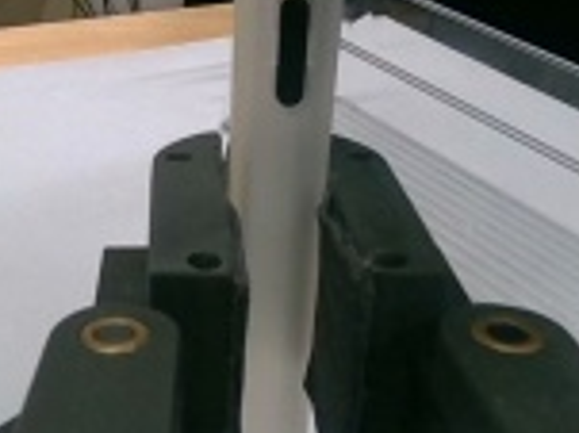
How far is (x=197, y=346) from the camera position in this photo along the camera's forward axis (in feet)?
0.267

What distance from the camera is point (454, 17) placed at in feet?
1.378

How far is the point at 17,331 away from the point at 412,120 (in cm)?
28.0

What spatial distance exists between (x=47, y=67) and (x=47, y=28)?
107 mm

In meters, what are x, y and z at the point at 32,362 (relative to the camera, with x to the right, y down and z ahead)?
(-0.081, 0.046, 0.258)

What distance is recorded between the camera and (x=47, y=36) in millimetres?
523

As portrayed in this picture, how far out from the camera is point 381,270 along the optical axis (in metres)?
0.080

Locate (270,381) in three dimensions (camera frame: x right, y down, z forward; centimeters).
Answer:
(-0.3, 1.9, 9.9)

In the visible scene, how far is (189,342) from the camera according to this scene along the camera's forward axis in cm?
8.1

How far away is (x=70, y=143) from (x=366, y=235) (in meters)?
0.314

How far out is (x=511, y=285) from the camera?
14.08 inches

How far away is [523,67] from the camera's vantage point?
15.77 inches

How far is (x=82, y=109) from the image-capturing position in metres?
0.409

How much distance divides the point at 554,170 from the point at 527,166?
1.3 cm

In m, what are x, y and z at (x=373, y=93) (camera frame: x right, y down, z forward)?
(0.048, -0.074, 0.503)

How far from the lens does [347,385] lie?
0.085m
